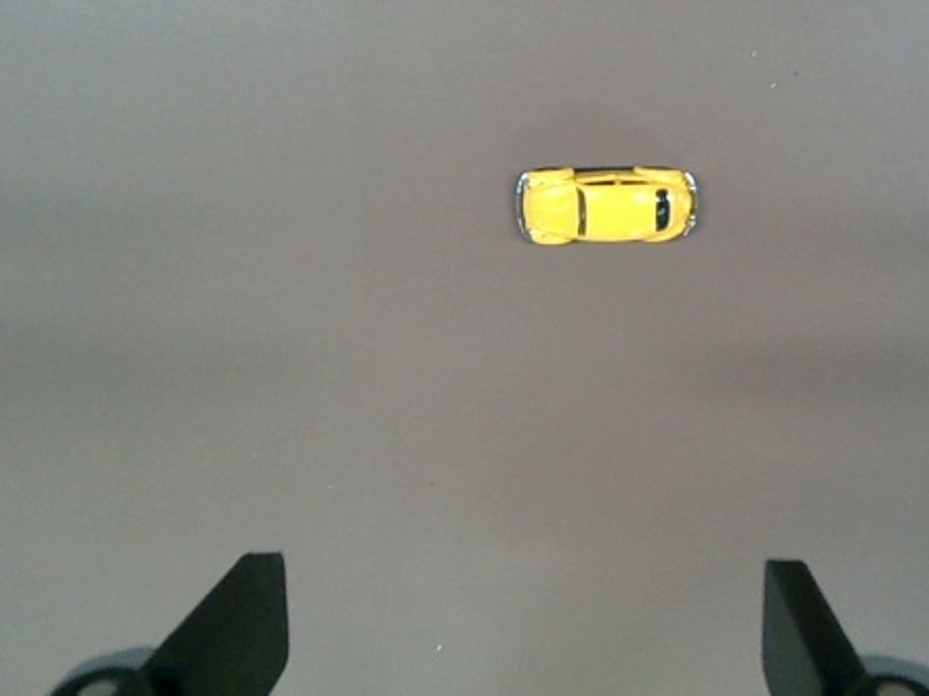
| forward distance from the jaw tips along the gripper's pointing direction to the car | 33.4 cm |
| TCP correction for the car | 2.9 cm right, 6.8 cm up |
